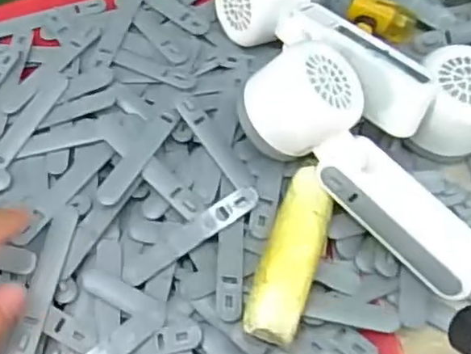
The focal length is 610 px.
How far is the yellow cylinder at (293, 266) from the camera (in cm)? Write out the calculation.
Edge pixels: (315, 167), (257, 338)
Actual size ≈ 10.5 cm
Size in pixels = √((315 − 257)² + (338 − 167)²) = 181 px
Depth = focal length × actual size / size in pixels = 610 × 10.5 / 181 = 35.4 cm
